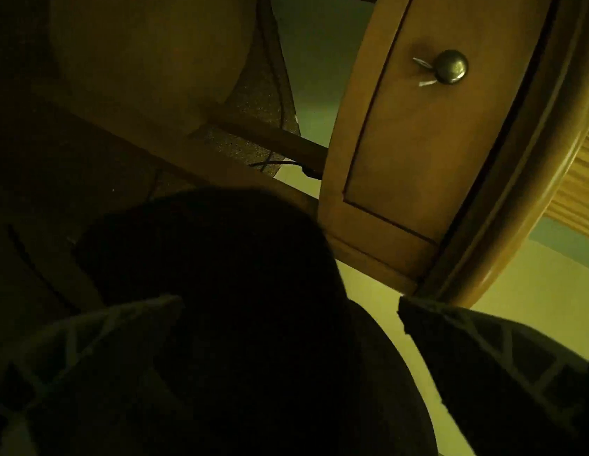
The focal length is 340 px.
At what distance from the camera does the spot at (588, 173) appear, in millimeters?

310 millimeters

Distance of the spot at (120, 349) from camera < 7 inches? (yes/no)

yes

